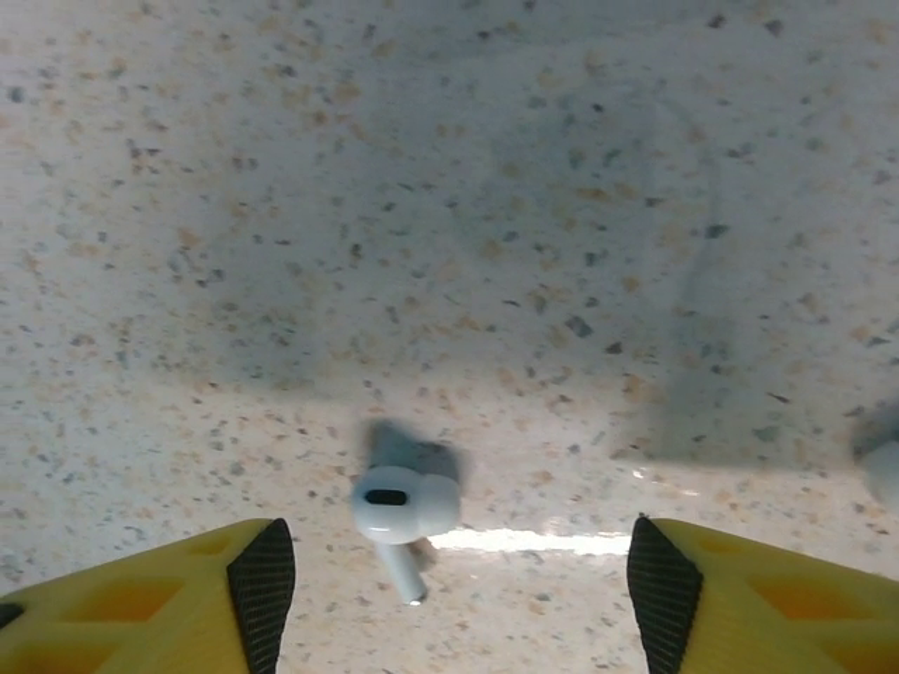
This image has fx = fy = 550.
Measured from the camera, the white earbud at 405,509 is 4.2 inches away.
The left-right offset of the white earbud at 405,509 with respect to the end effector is 0.4 inches to the left.
